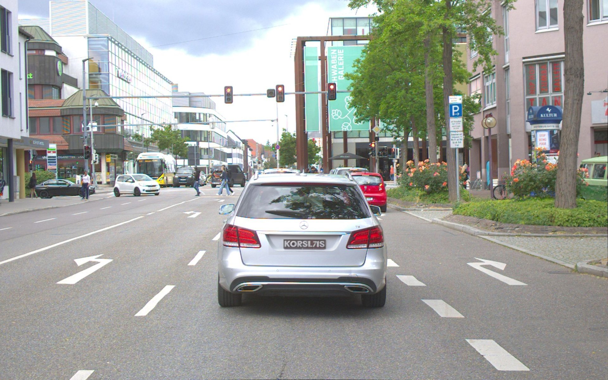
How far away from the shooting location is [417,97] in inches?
2000

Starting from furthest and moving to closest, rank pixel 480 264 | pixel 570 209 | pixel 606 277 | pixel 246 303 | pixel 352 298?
1. pixel 570 209
2. pixel 480 264
3. pixel 606 277
4. pixel 246 303
5. pixel 352 298

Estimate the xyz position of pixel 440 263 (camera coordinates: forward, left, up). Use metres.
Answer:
(18.07, -2.31, -1.29)

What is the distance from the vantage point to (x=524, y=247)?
21.5m

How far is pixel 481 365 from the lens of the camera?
8.51 metres

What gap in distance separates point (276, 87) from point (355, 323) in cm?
5328

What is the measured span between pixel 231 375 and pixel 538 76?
5287 centimetres

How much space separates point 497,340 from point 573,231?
1508 cm

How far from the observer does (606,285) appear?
572 inches

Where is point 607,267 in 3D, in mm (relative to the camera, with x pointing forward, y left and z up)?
(16399, -4615, -1217)

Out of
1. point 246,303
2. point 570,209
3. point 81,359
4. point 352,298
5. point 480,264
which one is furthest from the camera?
point 570,209

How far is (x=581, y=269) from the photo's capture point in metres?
17.1

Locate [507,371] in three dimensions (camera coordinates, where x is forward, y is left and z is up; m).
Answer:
(8.26, -1.56, -1.40)

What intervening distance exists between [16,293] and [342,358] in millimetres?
5720

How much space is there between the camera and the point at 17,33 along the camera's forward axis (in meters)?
56.4

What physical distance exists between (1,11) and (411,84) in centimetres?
2269

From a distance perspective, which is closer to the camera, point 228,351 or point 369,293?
point 228,351

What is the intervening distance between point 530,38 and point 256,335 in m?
51.3

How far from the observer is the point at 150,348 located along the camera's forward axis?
30.8ft

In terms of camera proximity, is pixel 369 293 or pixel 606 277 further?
pixel 606 277

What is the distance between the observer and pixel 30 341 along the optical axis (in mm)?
9768

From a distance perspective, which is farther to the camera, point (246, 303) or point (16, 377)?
point (246, 303)

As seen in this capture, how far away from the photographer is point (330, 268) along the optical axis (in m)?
10.8
